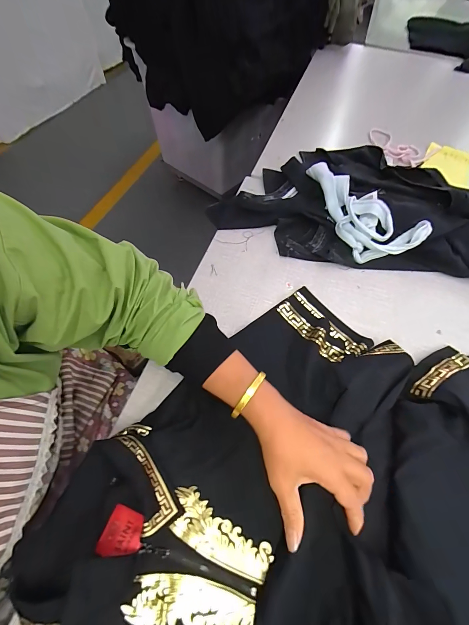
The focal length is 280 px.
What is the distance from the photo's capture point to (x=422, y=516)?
0.40 m

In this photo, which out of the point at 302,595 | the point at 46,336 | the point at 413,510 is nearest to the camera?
the point at 46,336

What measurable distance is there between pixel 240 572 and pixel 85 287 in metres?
0.35

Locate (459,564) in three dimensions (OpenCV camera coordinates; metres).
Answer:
(0.285, 0.318, 0.357)

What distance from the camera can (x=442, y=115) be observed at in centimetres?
144.0

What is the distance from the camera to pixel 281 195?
0.67 metres

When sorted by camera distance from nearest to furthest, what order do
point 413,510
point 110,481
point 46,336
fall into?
point 46,336 → point 110,481 → point 413,510

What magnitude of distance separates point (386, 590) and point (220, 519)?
0.595 feet

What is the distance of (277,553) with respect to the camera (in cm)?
33.0

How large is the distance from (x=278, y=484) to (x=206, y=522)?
4.49 inches

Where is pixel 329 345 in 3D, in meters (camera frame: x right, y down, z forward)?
(0.159, 0.056, 0.470)

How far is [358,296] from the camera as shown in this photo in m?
0.54

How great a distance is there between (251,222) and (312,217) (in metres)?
0.13

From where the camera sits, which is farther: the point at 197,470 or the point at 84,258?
the point at 197,470

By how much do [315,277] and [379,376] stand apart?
224mm

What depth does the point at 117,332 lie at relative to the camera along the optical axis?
1.055 feet

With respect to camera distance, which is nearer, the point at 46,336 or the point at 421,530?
the point at 46,336

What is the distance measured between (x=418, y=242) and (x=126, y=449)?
1.968 feet

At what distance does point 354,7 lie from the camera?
3.963 feet

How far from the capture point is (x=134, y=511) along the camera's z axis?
13.25 inches

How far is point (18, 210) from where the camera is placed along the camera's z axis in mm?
233

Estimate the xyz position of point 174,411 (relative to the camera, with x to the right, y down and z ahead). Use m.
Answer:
(-0.085, 0.141, 0.399)

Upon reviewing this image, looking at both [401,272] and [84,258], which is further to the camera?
[401,272]
